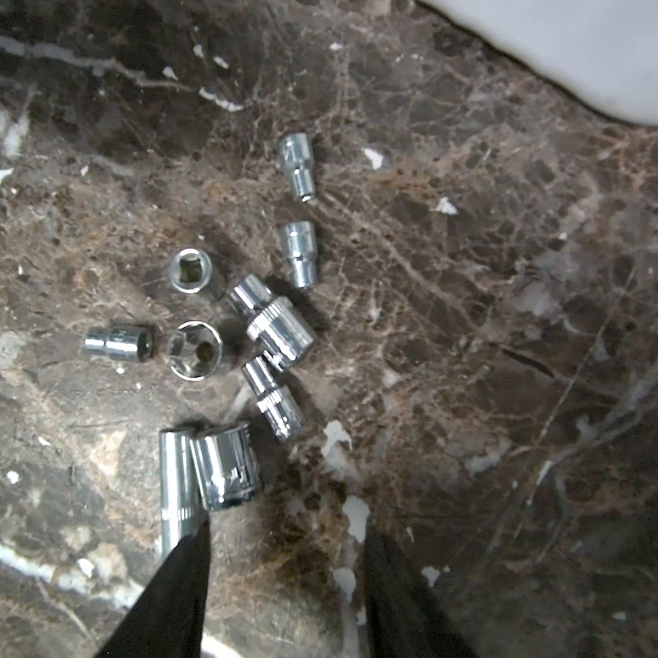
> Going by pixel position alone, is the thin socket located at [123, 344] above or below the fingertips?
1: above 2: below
1
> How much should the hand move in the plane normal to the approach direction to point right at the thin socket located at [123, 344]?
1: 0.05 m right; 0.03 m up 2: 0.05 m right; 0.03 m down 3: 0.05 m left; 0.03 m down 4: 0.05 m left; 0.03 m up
4
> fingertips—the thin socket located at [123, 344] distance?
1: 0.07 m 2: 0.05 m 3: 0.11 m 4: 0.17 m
1
